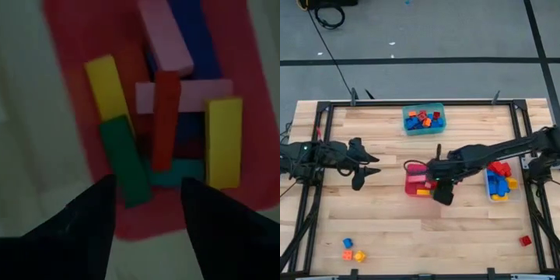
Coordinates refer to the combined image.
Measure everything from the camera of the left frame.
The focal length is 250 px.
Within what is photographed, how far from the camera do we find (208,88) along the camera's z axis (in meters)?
0.19

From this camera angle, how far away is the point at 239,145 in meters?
0.19

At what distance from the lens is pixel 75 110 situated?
163 millimetres

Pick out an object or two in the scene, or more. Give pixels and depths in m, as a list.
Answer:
- long bars (165, 117): 0.177 m

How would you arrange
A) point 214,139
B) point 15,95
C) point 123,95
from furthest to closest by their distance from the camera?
point 15,95
point 123,95
point 214,139

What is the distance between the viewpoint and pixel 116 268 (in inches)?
9.52

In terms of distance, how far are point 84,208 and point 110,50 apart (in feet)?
0.57

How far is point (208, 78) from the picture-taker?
0.20 m

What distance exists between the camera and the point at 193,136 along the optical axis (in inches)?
8.47

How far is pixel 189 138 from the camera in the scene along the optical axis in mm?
215

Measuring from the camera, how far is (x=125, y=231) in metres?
0.17

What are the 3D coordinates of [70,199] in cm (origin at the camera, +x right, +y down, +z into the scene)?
(-6.7, 5.7, 23.8)

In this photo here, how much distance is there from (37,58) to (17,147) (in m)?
0.09

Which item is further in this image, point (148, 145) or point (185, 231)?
point (185, 231)

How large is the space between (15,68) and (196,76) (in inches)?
6.44

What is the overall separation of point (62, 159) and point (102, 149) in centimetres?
5.8

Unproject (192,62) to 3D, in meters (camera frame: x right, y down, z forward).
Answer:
(0.039, -0.057, 0.190)

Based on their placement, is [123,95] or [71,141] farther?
[71,141]
